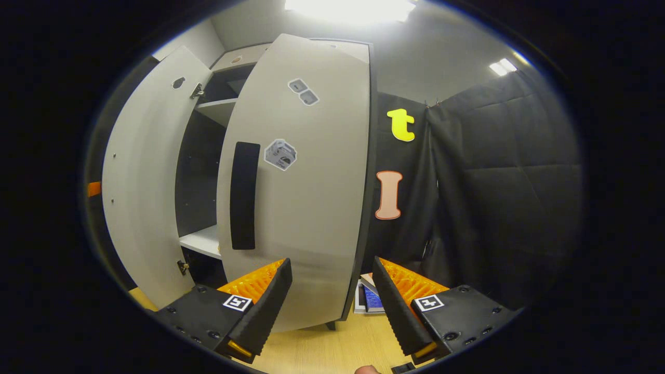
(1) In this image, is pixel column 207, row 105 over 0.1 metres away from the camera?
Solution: yes
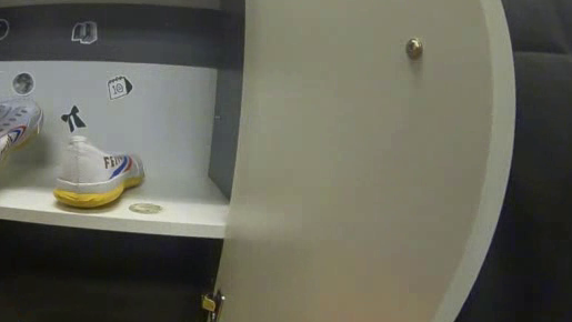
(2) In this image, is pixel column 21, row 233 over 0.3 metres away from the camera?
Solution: yes
